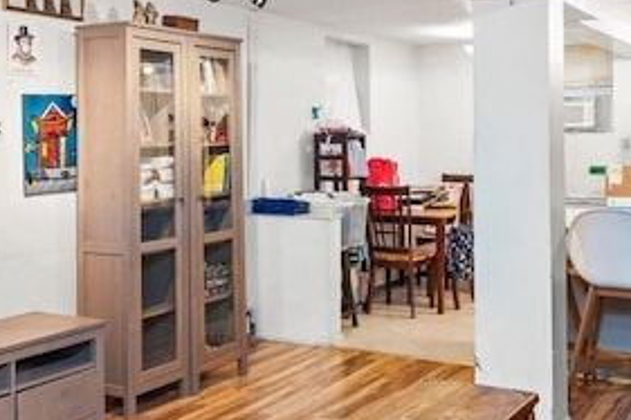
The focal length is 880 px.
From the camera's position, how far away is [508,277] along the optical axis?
13.9 ft

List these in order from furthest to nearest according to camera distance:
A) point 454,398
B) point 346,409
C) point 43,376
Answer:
1. point 346,409
2. point 43,376
3. point 454,398

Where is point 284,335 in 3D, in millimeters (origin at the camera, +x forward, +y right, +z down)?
(6180, -217, 854)

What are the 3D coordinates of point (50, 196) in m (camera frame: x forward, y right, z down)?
(4.60, -1.38, -0.07)

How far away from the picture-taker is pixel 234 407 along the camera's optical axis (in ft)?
15.5

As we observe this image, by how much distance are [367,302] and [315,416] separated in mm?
2578

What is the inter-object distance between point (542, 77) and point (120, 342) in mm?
2440

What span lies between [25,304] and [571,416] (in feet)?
9.13

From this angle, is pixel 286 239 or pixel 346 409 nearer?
pixel 346 409

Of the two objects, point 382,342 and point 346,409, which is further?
point 382,342

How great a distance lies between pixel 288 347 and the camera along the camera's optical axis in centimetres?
603

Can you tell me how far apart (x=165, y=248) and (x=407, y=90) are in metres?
4.67

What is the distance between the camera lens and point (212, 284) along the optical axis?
5145 millimetres

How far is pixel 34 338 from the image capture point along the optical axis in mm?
3832

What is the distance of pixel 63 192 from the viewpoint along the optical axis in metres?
4.67

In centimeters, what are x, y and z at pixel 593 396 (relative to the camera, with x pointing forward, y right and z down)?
(485, 149, 99)

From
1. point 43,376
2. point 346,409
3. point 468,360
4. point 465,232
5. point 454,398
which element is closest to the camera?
point 454,398

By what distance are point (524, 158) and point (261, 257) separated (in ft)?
8.30

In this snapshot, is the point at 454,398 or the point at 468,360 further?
the point at 468,360

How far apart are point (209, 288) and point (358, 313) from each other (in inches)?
79.6

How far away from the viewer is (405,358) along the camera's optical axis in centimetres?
570

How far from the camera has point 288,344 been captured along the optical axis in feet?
20.0

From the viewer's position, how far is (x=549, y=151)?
404cm
